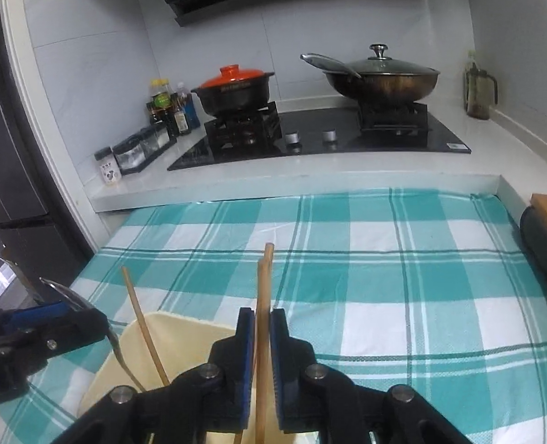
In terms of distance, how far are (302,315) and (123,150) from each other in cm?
70.3

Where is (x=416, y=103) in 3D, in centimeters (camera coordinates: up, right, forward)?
(31.2, 37.4, 61.8)

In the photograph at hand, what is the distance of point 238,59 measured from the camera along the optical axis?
93.9 centimetres

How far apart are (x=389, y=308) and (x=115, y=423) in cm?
32.9

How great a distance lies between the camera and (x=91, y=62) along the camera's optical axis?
65.0 cm

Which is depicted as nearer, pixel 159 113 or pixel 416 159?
pixel 416 159

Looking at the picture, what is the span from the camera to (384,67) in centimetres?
56.1

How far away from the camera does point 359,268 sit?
382 millimetres

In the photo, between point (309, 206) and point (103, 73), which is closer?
point (309, 206)

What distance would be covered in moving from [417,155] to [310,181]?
9.52 inches

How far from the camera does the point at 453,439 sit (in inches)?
1.65

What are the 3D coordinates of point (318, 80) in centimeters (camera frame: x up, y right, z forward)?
(52.7, 17.2, 93.8)

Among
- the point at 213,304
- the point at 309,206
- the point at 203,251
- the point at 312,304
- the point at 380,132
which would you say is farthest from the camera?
the point at 380,132

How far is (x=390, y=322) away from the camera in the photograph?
0.299 metres

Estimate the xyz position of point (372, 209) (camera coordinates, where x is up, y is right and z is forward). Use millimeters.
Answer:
(25, 179, 486)

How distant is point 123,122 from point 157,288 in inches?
27.17

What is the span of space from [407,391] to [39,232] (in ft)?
3.795

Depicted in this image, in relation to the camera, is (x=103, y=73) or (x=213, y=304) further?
(x=103, y=73)

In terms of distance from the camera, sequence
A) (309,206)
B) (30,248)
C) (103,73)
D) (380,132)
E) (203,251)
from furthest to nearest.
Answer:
(30,248) → (103,73) → (380,132) → (309,206) → (203,251)

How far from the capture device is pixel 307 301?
351mm

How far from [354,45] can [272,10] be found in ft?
1.043

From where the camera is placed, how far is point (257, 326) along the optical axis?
0.112m

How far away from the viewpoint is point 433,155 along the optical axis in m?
0.519
